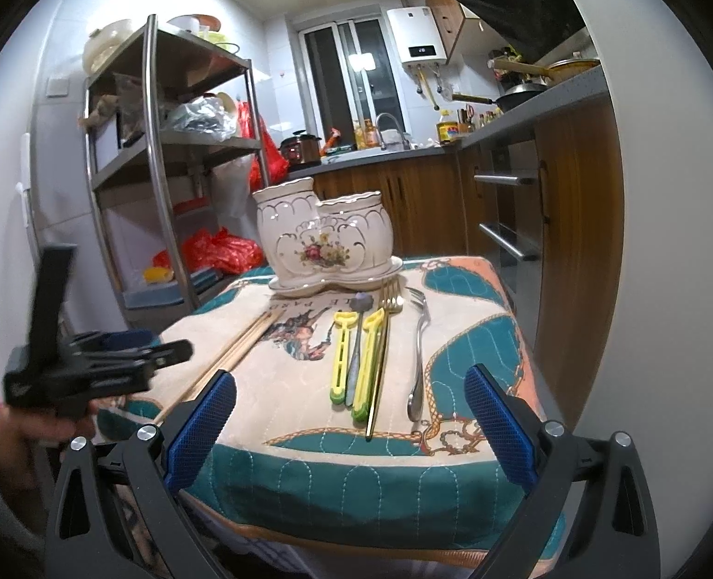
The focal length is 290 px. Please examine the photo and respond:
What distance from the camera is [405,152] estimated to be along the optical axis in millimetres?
1508

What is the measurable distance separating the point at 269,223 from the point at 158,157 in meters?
0.430

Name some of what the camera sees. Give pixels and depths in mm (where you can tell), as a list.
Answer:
- chopsticks (231, 351): 269 mm
- metal shelf rack (166, 171)
- small cloth-covered table (305, 476): 130 mm
- silver fork (419, 351): 216 mm
- small grey spoon (358, 347): 244 mm
- gold fork (381, 351): 222 mm

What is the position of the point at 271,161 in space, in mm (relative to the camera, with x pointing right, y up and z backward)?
(-491, 742, -1490)

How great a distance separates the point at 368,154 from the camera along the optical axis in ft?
6.599

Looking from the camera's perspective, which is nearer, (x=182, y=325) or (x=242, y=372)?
(x=242, y=372)

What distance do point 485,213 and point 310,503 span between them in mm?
1264

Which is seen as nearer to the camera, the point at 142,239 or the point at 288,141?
the point at 142,239

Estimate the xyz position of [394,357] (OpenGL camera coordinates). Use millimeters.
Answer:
(30, -53, -220)

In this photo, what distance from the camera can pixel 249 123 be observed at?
4.175 feet

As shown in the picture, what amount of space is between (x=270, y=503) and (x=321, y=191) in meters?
1.750

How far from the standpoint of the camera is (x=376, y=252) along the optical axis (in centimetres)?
33.7

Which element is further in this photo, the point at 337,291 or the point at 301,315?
the point at 337,291

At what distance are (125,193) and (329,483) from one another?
1054mm

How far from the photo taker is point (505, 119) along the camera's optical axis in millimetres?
603

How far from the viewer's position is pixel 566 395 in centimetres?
49.5

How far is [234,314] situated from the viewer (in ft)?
1.194

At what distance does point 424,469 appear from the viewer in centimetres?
12.2
